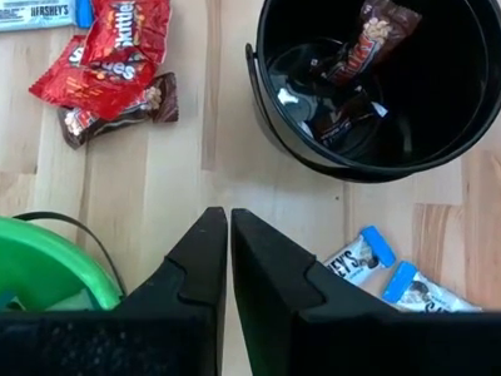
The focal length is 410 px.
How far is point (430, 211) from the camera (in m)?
0.332
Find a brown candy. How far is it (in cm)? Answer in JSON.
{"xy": [154, 105], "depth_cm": 31.9}
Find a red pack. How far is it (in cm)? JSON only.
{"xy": [127, 38], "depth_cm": 31.5}
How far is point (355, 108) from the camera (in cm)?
32.4
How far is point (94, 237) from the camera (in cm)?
32.0
